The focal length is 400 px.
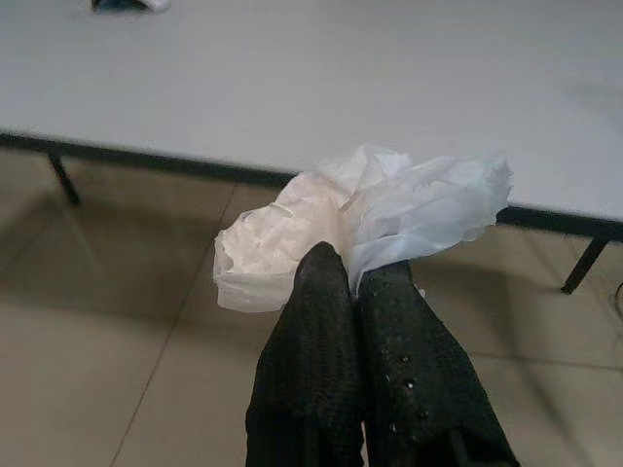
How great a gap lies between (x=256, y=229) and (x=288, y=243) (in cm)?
1.3

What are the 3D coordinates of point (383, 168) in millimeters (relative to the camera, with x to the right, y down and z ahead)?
(19, -18, 113)

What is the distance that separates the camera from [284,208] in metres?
0.122

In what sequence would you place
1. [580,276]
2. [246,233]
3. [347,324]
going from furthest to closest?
1. [580,276]
2. [246,233]
3. [347,324]

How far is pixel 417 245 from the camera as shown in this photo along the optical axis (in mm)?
90

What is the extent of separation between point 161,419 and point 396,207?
2.908 feet

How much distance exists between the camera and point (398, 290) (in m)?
0.069

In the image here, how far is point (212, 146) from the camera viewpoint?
30.8cm

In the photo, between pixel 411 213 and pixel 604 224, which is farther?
pixel 604 224

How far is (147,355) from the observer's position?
0.901 m

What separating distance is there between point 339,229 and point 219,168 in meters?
0.207

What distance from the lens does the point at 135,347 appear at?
0.914 meters

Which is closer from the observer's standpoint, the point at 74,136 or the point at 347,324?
the point at 347,324

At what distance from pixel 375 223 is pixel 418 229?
0.033 feet

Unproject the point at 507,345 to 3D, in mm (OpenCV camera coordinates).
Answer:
(451, 268, 917)

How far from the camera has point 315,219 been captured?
116mm

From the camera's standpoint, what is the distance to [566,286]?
1.041 metres

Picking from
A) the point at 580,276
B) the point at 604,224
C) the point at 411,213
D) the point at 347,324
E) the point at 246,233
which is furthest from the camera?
the point at 580,276

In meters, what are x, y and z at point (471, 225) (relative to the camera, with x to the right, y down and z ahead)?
(0.039, -0.002, 0.097)

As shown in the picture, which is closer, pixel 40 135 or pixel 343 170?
pixel 343 170

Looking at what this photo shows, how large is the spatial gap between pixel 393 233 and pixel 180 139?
26.8 centimetres

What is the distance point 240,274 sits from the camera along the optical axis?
0.120 m
